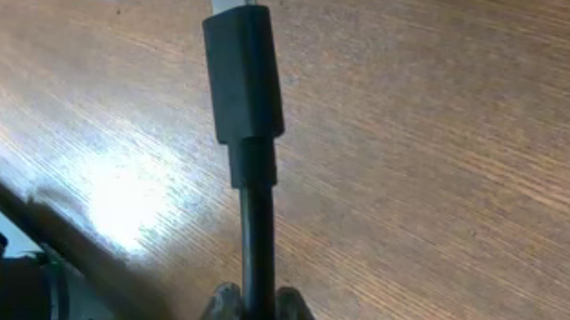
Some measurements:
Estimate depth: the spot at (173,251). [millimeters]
The camera is 360 mm from the spot at (173,251).

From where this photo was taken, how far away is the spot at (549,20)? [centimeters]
Somewhere near 26.2 cm.

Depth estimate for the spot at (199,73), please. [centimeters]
Somewhere near 36.8 cm.

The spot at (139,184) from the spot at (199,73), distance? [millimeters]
Just about 82 mm.

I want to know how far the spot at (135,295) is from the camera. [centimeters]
37.1 cm.

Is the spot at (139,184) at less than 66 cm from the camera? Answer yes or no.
yes

